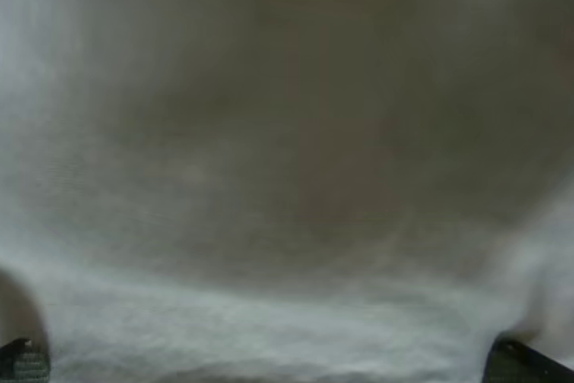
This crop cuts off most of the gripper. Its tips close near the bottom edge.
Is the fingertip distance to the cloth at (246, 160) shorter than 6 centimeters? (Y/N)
Y

